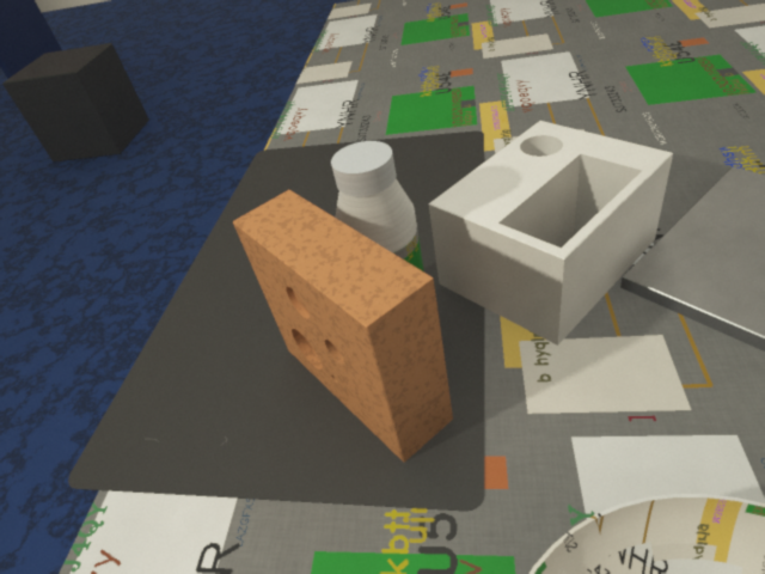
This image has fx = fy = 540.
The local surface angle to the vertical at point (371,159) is 90°.
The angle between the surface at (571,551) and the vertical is 24°.
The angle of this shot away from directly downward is 48°.
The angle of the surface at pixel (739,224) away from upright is 90°.
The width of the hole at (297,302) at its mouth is 18 mm.
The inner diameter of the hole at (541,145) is 26 mm.
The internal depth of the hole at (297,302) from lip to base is 3 mm.
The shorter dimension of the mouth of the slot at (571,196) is 38 mm.
